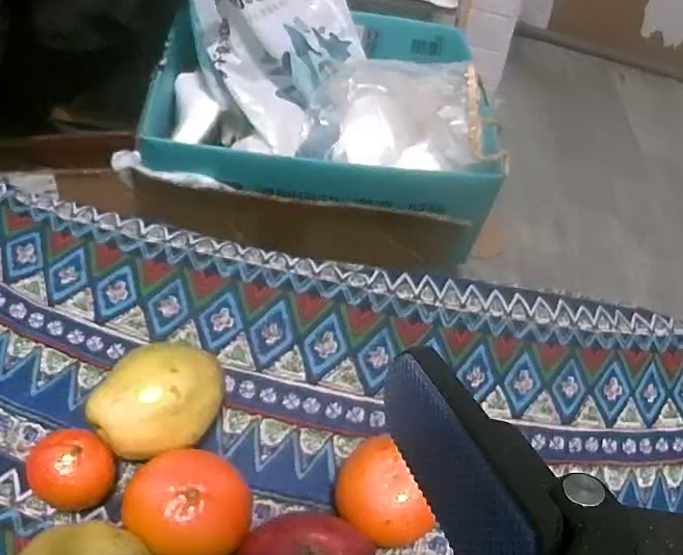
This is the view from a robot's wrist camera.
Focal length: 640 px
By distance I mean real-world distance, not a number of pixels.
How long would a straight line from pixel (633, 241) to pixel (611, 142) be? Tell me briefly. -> approx 31.0 centimeters
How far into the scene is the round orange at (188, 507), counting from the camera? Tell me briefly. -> Estimated at 29.9 centimeters.
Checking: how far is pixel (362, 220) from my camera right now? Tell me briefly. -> The depth is 62.6 centimeters.
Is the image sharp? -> No, it looks somewhat soft and grainy, though the objects are still easy to make out.
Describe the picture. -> A gripper reaches over several fruits on a patterned blue cloth, with a teal box holding plastic-wrapped items behind them and a grey floor to the right.
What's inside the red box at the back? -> The box is teal; it holds plastic-wrapped items.
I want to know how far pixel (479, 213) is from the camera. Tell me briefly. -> It's 63.2 centimeters away.
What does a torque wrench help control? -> How tightly a bolt is turned.
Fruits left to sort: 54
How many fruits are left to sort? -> There are 54 fruits left to sort.
